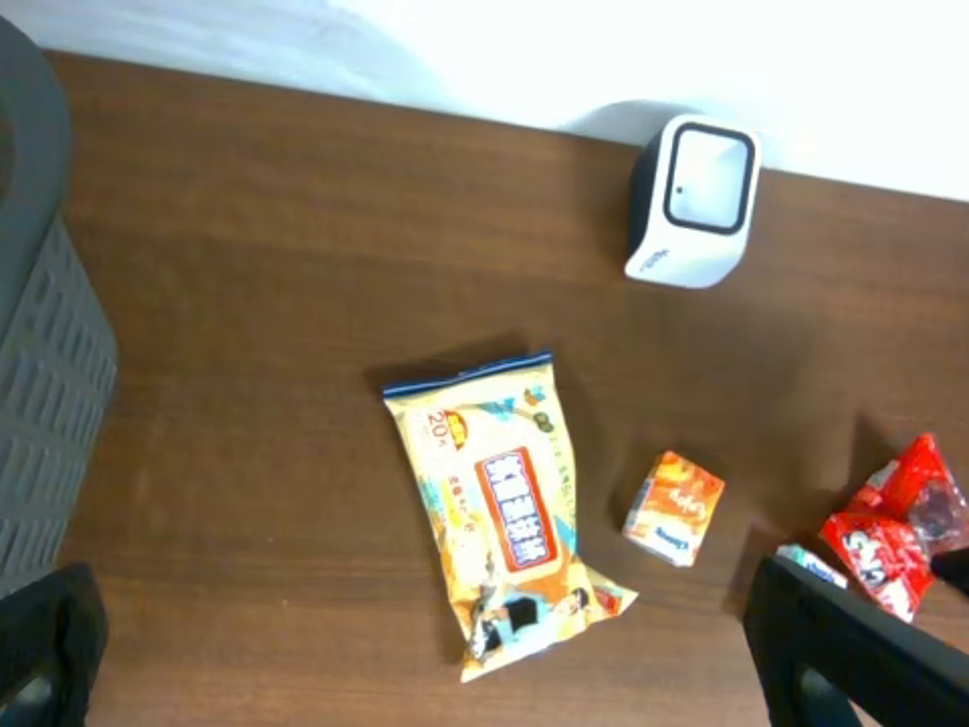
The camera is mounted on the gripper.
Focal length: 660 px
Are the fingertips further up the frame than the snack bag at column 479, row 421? No.
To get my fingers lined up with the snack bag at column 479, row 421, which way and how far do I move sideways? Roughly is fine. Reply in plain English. My estimate is 4 centimeters to the right.
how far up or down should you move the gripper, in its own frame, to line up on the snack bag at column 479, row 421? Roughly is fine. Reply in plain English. The gripper should go 18 centimeters down.
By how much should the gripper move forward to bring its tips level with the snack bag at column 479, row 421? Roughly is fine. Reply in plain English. About 36 centimeters, forward only.
